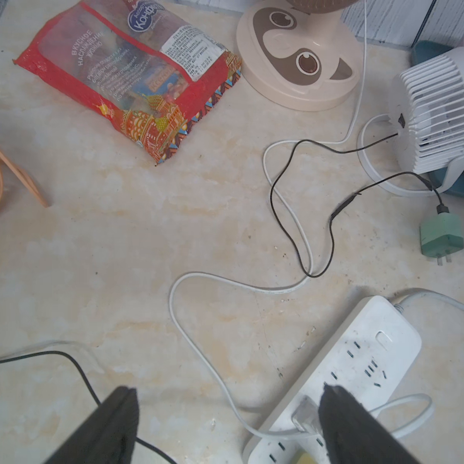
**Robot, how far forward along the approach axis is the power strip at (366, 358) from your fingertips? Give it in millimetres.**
Estimated 137 mm.

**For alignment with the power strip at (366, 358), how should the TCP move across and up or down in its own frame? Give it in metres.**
Shift 0.163 m right and 0.150 m down.

